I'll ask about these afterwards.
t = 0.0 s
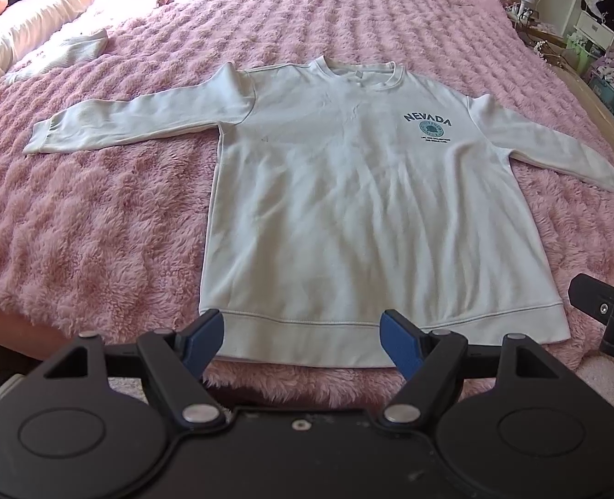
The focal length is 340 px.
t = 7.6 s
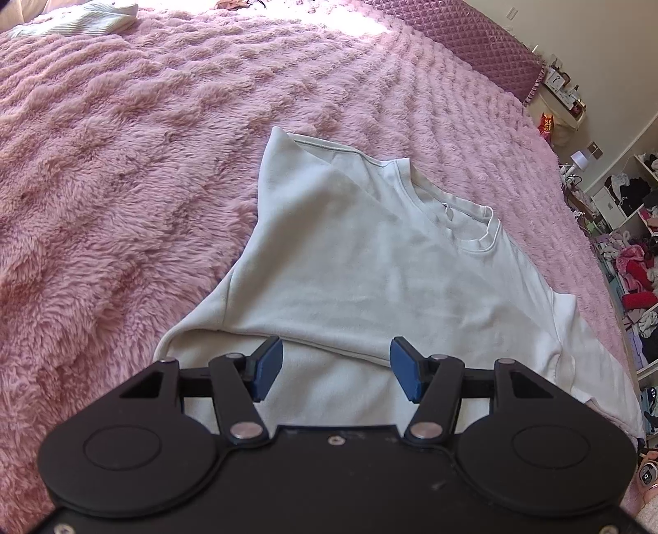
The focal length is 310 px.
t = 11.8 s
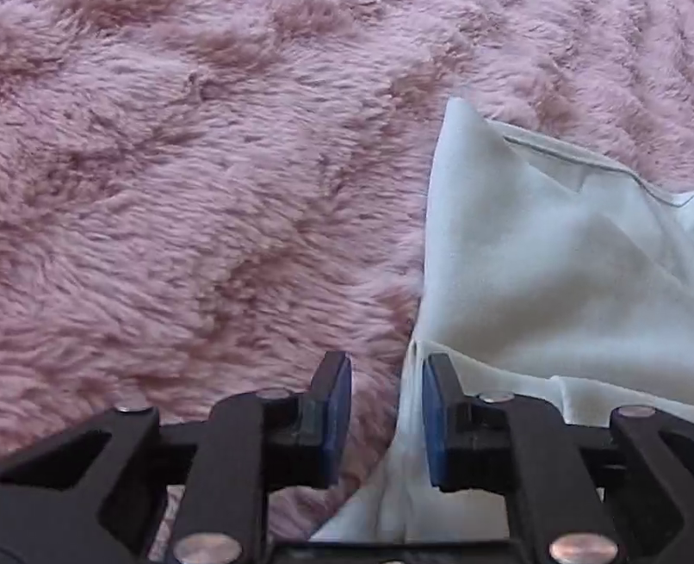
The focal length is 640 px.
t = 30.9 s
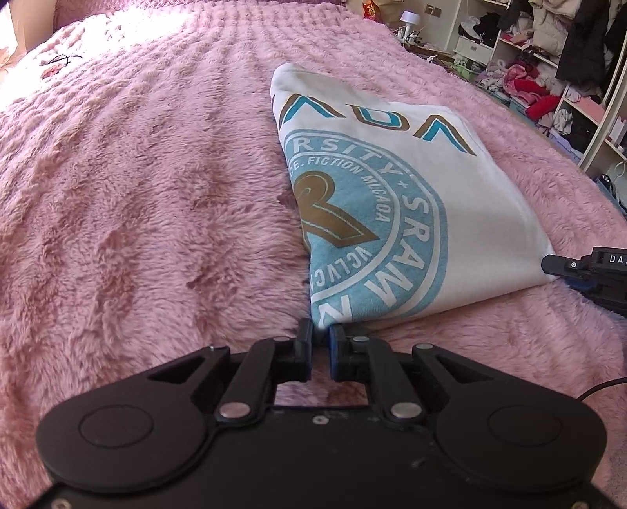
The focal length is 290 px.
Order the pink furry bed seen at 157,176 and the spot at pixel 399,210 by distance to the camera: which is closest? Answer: the spot at pixel 399,210
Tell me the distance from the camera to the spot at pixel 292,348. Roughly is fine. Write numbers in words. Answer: four inches
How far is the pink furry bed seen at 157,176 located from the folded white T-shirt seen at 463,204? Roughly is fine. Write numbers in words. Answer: ten inches
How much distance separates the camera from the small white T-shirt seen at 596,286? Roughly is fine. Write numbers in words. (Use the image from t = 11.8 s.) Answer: nine inches
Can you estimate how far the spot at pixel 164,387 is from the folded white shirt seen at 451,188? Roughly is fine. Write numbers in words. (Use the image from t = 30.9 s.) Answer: nine inches
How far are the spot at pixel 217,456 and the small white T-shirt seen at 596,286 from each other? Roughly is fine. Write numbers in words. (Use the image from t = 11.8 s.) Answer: seven inches
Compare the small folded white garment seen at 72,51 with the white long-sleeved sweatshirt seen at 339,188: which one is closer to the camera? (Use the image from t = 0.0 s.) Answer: the white long-sleeved sweatshirt
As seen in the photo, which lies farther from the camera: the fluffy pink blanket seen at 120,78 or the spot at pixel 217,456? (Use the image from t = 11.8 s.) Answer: the fluffy pink blanket seen at 120,78
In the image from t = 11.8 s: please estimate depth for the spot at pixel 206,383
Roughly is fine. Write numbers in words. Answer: six inches
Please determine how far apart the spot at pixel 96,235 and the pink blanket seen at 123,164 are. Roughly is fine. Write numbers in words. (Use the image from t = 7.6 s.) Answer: three inches
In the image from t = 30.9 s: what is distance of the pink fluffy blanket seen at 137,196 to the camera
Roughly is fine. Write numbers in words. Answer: eight inches
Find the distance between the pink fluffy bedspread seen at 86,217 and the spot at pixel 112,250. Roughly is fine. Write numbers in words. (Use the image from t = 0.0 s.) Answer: three inches
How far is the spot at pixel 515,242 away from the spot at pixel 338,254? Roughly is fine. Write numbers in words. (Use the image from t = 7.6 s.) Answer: thirteen inches
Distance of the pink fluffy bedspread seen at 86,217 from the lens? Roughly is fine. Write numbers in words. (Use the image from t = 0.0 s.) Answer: sixteen inches
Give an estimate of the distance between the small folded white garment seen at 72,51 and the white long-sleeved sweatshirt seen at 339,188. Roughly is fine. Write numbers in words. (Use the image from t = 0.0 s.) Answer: thirty-four inches
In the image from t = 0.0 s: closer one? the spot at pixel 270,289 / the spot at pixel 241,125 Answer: the spot at pixel 270,289
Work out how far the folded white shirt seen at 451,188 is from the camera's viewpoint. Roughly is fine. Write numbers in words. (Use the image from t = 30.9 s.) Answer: eight inches
